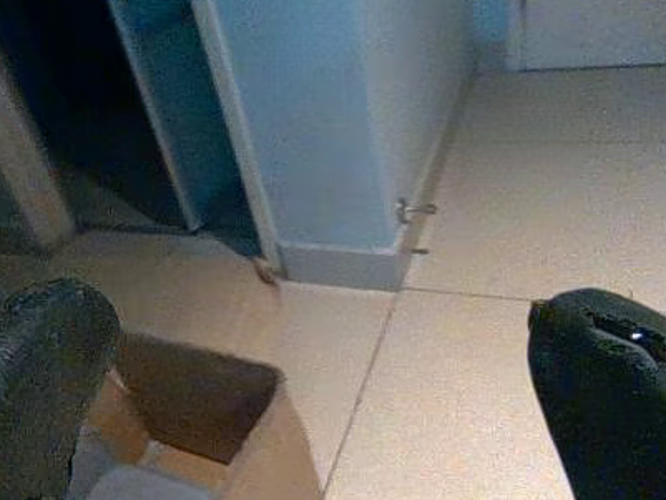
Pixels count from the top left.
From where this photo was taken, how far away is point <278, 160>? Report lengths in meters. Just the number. 1.128
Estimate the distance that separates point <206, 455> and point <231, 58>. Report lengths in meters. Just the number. 0.594
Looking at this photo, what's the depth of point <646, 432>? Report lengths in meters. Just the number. 0.076
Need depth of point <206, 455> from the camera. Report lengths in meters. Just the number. 0.967
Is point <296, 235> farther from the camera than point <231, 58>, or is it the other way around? point <296, 235>
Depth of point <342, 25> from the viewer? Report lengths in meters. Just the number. 0.955
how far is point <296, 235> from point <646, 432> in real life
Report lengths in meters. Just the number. 1.152
